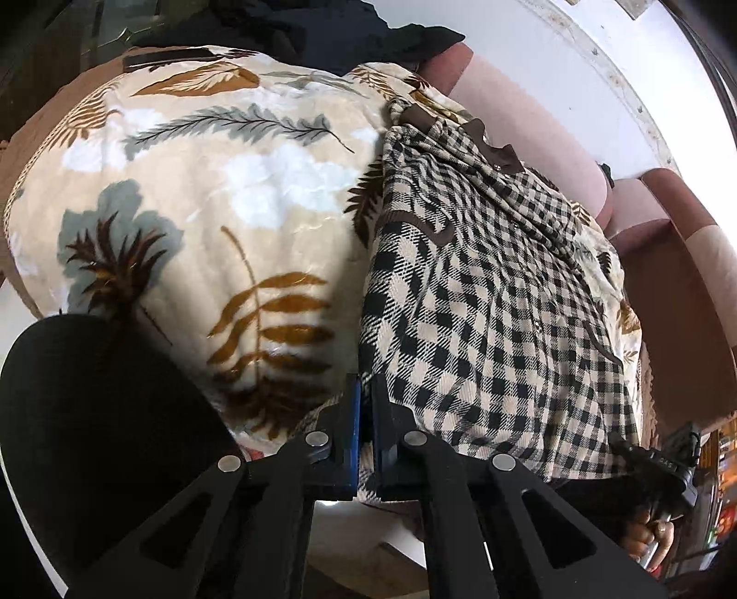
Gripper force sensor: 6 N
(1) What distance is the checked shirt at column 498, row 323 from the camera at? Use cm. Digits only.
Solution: 21.0
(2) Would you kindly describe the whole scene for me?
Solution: A checked garment with dark brown trim is spread out on a leaf-patterned cover, with pink and brown cushioned upholstery behind it. Dark gripper jaws reach in from the bottom of the view, and a bundle of dark fabric lies at the far end. At the lower right, part of a hand can be seen by another dark device.
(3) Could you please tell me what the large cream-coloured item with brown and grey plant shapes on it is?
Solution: It is a blanket or cover with a leaf print.
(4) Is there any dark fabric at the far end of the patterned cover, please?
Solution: Yes, there is.
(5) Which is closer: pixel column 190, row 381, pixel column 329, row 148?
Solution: pixel column 190, row 381
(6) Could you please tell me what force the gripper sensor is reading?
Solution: The gripper force sensor is reading 6 N.
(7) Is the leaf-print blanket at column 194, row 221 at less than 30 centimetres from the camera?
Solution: yep
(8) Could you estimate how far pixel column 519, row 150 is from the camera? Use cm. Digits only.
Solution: 62.2
